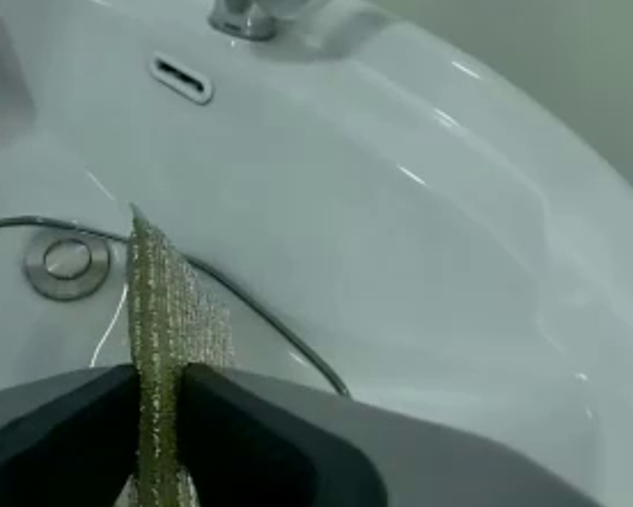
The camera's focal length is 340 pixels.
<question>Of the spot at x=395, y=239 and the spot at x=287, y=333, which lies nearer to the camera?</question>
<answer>The spot at x=395, y=239</answer>
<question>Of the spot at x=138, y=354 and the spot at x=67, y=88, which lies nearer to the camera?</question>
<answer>The spot at x=138, y=354</answer>
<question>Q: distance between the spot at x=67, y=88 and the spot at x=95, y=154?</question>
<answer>0.066 m</answer>
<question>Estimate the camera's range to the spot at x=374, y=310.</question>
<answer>0.213 m</answer>
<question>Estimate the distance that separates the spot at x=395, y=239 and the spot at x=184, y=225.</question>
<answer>0.139 m</answer>
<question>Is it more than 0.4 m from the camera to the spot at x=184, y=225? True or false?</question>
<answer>False</answer>
